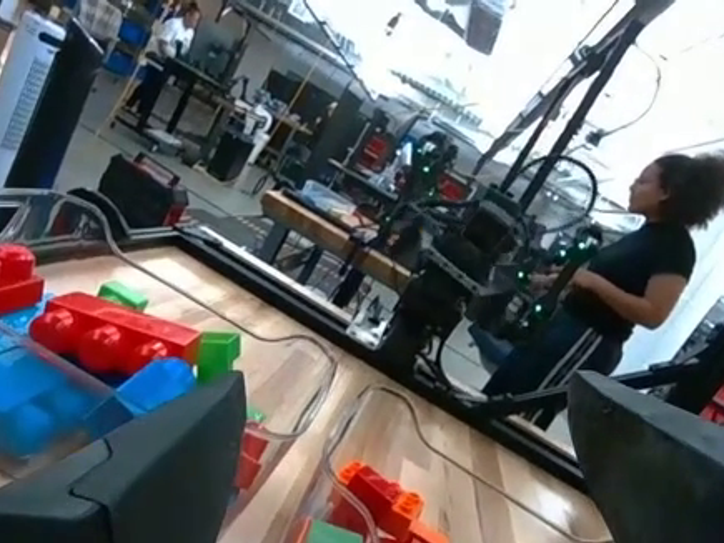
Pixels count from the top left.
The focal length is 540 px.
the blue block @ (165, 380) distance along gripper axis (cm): 16.7
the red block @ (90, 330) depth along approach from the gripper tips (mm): 221
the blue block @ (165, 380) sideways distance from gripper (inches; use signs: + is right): -4.7
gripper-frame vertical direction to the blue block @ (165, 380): down
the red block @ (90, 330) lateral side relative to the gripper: left
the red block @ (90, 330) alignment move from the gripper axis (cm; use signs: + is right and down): [-18.6, 7.8]
